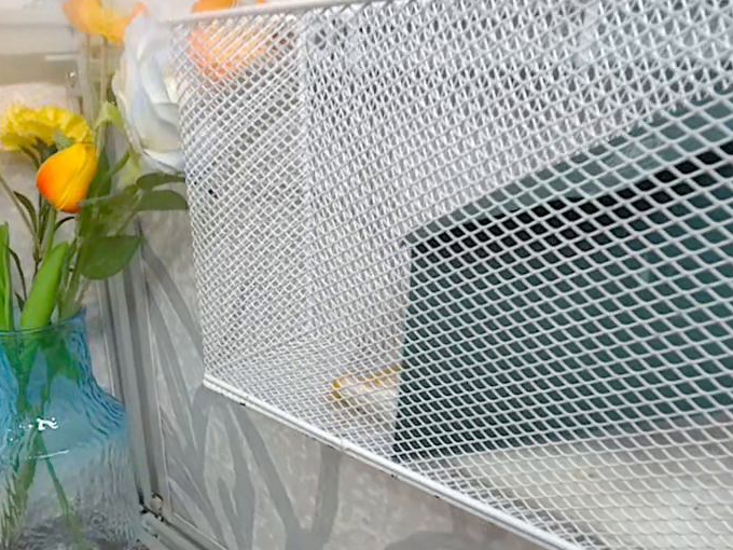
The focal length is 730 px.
The depth at the point at column 597, row 440 is 10.5 inches.
In terms of distance to the camera, between the point at column 245, row 330 and the point at column 275, row 495 the larger belongs to the point at column 275, row 495.
The z-distance from the camera to the point at column 406, row 274 is 13.9 inches.
